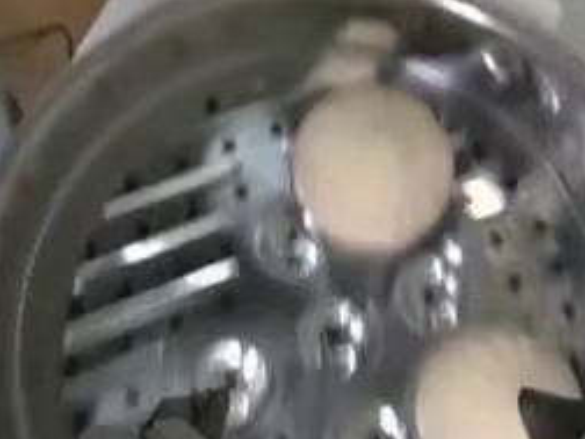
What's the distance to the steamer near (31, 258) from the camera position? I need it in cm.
It's 33.8 cm away.
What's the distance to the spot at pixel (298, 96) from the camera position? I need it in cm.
It's 37.6 cm away.
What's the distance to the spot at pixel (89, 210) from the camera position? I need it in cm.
It's 35.6 cm away.
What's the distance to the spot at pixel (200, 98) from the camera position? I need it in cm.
It's 37.0 cm away.
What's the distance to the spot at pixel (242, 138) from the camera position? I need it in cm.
It's 37.1 cm away.
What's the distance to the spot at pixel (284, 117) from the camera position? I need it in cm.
It's 37.4 cm away.
